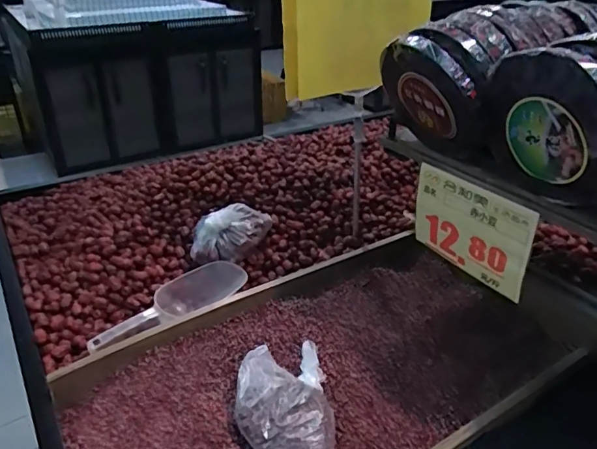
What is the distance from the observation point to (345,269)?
100.4 cm

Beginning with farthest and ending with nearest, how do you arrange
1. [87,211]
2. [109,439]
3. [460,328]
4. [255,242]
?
[87,211]
[255,242]
[460,328]
[109,439]

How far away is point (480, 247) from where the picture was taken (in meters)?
0.765

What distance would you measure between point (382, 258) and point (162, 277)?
0.442 m

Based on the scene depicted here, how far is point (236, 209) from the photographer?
1.013m

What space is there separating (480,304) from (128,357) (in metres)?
0.632

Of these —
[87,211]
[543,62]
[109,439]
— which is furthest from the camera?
[87,211]

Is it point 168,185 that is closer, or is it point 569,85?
point 569,85

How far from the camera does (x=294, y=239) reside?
1.076 metres

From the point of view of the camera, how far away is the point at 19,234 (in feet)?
3.811

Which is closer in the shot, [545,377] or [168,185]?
[545,377]

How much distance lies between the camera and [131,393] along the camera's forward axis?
0.750m

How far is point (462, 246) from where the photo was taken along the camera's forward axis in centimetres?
79.1

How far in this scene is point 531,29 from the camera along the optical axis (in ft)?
2.428

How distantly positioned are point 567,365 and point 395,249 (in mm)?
395

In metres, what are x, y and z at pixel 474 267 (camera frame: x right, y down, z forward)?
(0.272, 0.067, 0.784)

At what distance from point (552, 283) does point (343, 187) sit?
47.3cm

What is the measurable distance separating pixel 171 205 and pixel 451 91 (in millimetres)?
673

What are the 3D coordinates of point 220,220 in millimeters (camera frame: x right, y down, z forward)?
(-154, -7, 1004)

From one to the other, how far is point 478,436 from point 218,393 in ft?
1.224

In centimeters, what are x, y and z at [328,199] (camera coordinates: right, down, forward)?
(6.9, -5.7, 115.2)

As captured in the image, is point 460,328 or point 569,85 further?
point 460,328

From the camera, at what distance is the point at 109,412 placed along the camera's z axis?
0.732 metres
